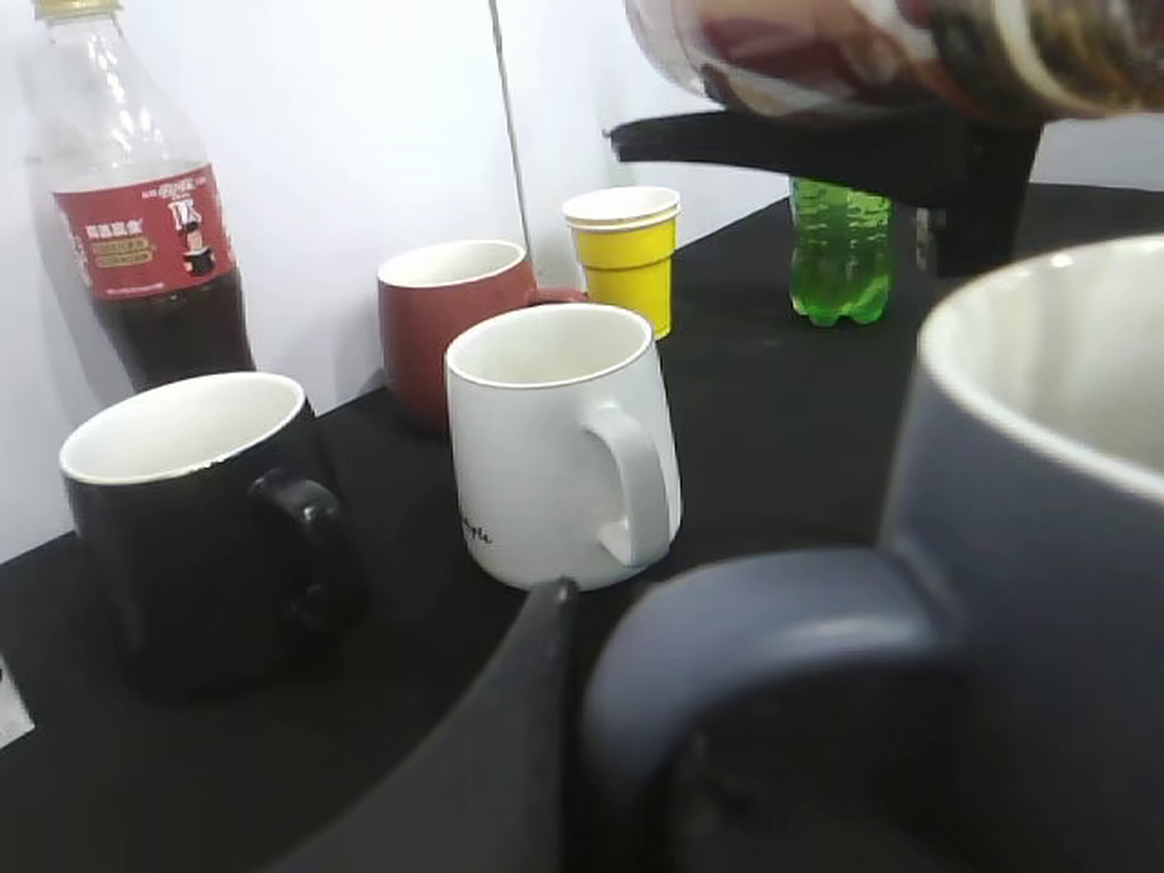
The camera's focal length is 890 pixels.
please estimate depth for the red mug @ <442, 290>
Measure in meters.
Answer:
0.443 m.
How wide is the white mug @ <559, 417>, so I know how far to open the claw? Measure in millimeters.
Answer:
83 mm.
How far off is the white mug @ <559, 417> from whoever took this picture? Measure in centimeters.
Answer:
30.9 cm.
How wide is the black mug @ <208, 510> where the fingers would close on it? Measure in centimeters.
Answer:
8.9 cm.
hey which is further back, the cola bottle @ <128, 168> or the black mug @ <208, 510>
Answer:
The cola bottle.
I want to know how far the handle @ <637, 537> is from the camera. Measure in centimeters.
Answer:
29.6 cm.
